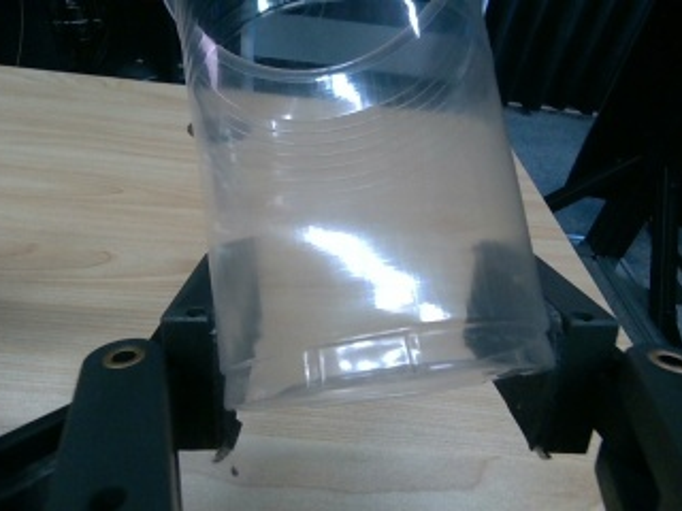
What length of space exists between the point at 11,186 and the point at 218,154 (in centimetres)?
27.6

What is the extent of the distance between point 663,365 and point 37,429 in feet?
0.293

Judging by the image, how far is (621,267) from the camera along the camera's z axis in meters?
1.305

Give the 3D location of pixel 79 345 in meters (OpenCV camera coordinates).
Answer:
(-0.114, 0.040, 0.197)

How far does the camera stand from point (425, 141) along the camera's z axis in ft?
0.247

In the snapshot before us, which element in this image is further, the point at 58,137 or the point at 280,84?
the point at 58,137

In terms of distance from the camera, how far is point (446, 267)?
71 mm

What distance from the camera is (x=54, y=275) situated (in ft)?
0.740

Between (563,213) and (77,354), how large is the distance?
4.930 ft

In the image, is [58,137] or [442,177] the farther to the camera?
[58,137]

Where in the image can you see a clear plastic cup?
[363,201]

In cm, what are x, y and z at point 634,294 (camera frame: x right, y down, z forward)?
(75.0, 10.1, 121.8)

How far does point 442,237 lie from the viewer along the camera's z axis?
7.2 centimetres

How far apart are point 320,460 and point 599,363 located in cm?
12.6

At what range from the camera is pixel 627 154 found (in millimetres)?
1226

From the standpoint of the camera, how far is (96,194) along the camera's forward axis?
28.3cm

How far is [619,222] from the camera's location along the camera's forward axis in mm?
1263

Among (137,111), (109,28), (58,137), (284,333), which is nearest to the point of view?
(284,333)
